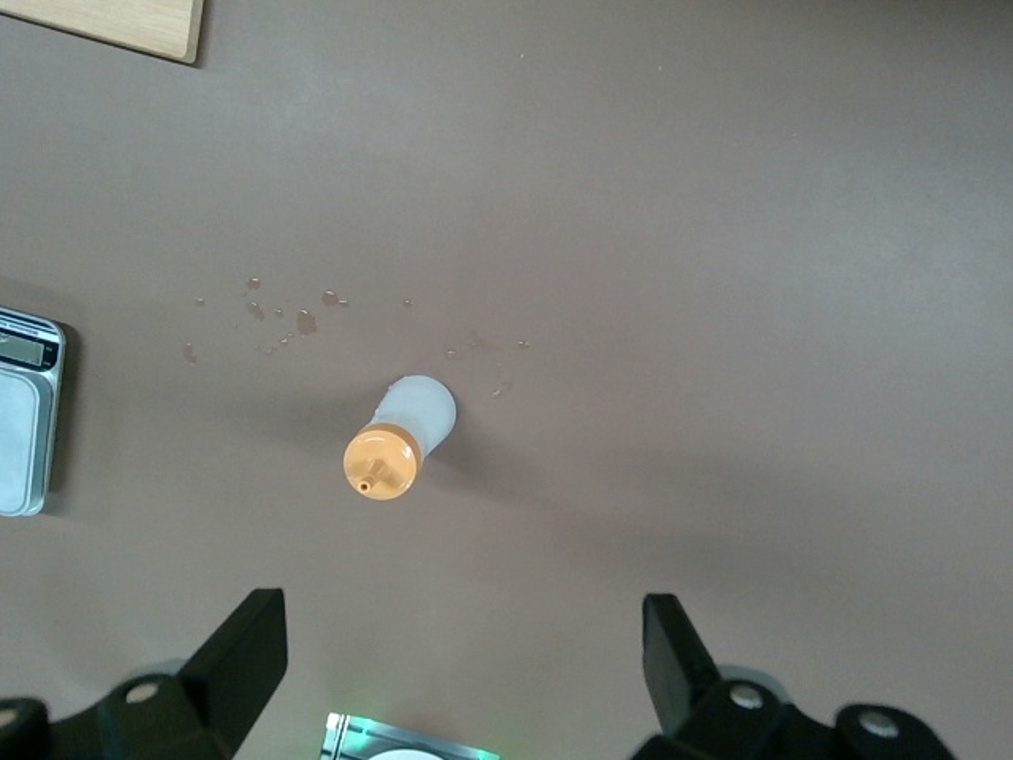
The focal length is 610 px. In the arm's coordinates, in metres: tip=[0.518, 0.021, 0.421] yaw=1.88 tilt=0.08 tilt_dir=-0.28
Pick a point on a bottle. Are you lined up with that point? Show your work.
Bottle: at (417, 412)
Going straight down, the gripper lands at: (514, 363)
Offset right in the picture ≈ -0.079 m
Offset up in the picture ≈ -0.026 m
Picture right, in the arm's axes = (cos(yaw), sin(yaw)) = (cos(1.88), sin(1.88)) = (-0.304, 0.953)
Picture up, in the arm's axes = (-sin(yaw), cos(yaw)) = (-0.953, -0.304)
Move = offset right * picture right + offset up * picture up = -0.079 * (-0.304, 0.953) + (-0.026) * (-0.953, -0.304) = (0.049, -0.067) m
New position = tip + move = (0.518, 0.021) + (0.049, -0.067) = (0.567, -0.046) m
Distance to move = sqrt(0.049^2 + (-0.067)^2) = 0.083 m
Lined up (within 0.02 m)? 0.083 >= 0.02, so no
